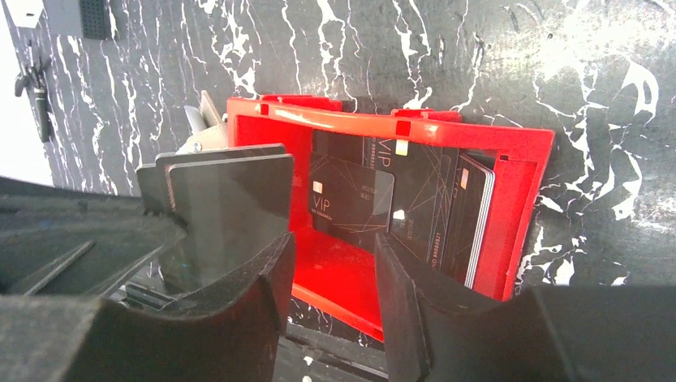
1. Tell me the distance between the camera and pixel <301, 239>. In mm, please. Format: JSON
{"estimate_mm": 283}
2. Need the farther of pixel <14, 224> and pixel <607, 107> from the camera. Format: JSON
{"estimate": "pixel <607, 107>"}
3. Is the separation between pixel <60, 207> and the camera under 100 mm? Format: JSON
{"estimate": false}
4. Out of pixel <256, 216> and pixel <360, 244>, which one is the farther away? Format: JSON
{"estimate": "pixel <360, 244>"}
5. Quick one: depth of pixel <277, 298> (mm)? Format: JSON
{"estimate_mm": 99}
6. Pixel <14, 224> is how far from pixel <301, 239> (mm)? Format: JSON
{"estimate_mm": 181}
7. How distant is pixel <607, 107> from pixel <60, 207> (mm)? Format: JSON
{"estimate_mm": 257}
